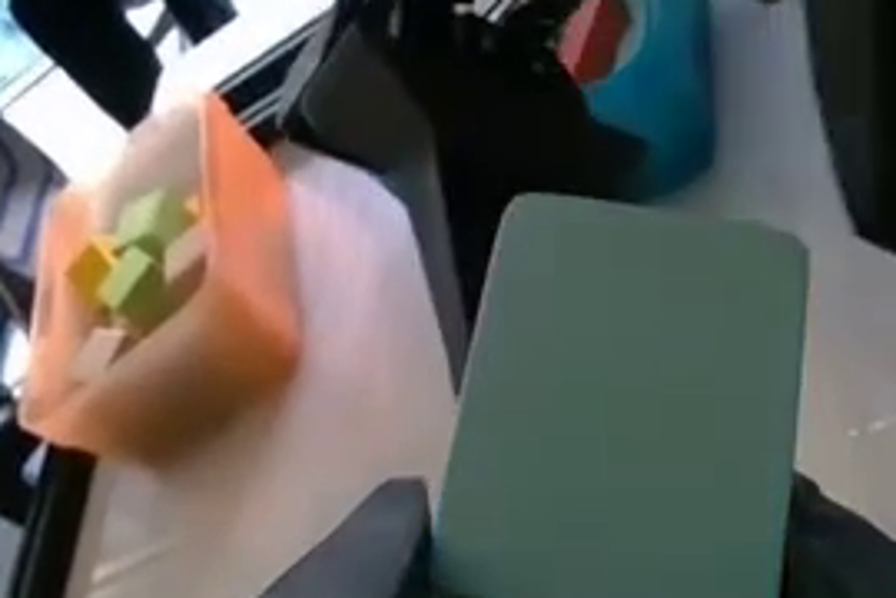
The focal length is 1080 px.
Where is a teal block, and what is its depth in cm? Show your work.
Pixel: (622, 423)
Edges: (463, 400), (795, 448)
Span in pixels = √((795 - 463)² + (448 - 400)²) = 335 px
Physical span ≈ 2.8 cm
Distance = focal length × physical span / span in pixels = 1080 × 2.8 / 335 = 9.0 cm
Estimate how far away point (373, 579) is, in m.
0.082
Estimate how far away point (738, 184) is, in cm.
39.2
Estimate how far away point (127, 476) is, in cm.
54.5
